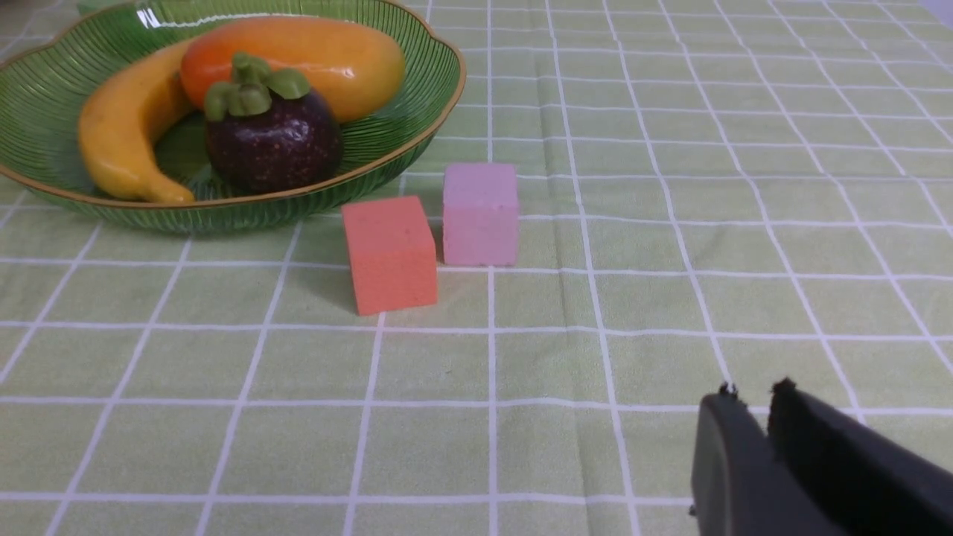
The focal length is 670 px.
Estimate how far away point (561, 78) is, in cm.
45.6
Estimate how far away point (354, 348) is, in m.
0.280
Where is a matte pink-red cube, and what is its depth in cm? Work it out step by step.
Pixel: (481, 199)
Opposite edges: (481, 163), (481, 265)
Apparent span = 265 - 163 = 102 px
Physical span ≈ 4.7 cm
Distance from the camera = focal length * physical span / apparent span = 670 * 4.7 / 102 = 30.9 cm
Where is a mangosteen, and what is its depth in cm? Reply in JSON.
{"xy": [272, 129], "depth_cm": 31.1}
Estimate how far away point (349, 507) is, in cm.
23.0
